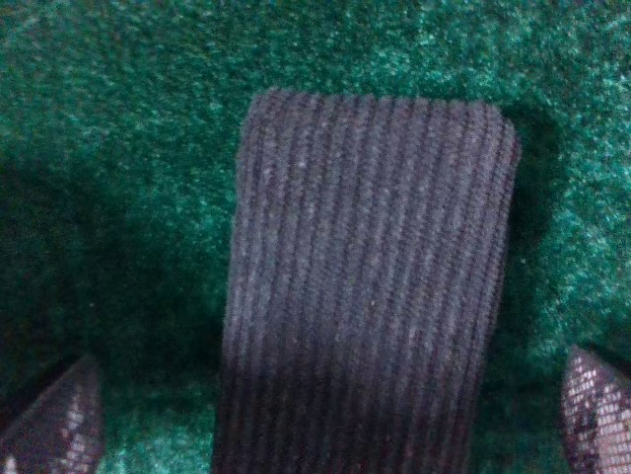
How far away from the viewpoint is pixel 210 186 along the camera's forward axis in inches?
5.63

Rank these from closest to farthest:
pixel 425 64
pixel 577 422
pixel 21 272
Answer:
pixel 577 422
pixel 425 64
pixel 21 272

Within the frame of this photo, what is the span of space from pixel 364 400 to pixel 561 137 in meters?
0.071

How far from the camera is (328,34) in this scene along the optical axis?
132mm

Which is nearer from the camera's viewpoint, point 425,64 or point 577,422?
point 577,422

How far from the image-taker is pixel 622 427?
9.6 centimetres

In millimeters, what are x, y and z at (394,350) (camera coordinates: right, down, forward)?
(16, 21, 115)

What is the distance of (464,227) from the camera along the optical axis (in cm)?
11.0

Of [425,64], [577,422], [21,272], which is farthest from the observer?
[21,272]

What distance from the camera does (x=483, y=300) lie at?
113mm

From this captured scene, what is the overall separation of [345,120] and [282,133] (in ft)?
0.041

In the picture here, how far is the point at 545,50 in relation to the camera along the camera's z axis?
5.06 inches

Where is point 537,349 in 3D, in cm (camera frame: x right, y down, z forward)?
(5.3, 2.6, 14.2)

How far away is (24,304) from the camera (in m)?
0.154

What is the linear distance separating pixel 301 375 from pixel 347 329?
1.4cm

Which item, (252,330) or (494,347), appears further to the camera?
(494,347)

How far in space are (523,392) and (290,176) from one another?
8.0 centimetres

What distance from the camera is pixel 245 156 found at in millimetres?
117

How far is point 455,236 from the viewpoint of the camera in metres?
0.111

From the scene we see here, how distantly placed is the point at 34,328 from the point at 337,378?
86mm

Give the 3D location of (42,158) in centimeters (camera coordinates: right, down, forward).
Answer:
(-6.6, -2.0, 14.6)

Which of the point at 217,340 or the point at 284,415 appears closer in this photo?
the point at 284,415
